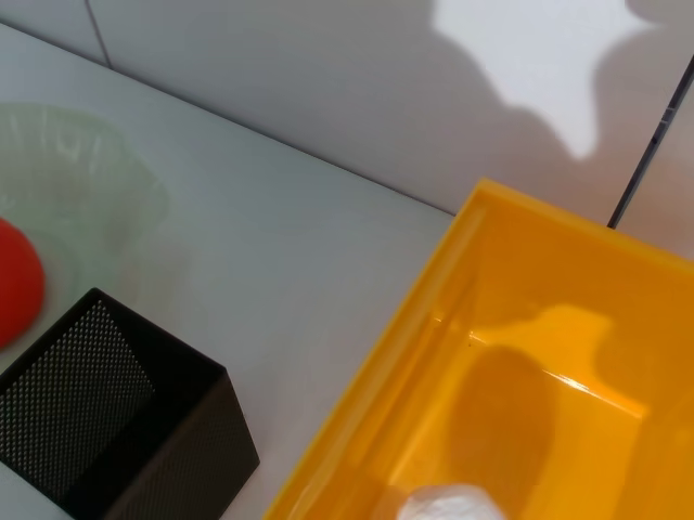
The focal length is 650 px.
I'd like the distance from the camera to the surface at (273, 425). A rough figure will do. Spell it out.
=> three hundred fifty-two millimetres
I'd like the distance from the camera to the surface at (625, 364). A rough figure will do. Spell it out.
=> three hundred thirty-three millimetres
I'd like the distance from the camera to the surface at (157, 352). A rough figure will do. Spell it out.
=> two hundred eighty-four millimetres
I'd like the distance from the camera to the surface at (112, 237). A rough figure will do. Spell it out.
=> four hundred sixteen millimetres
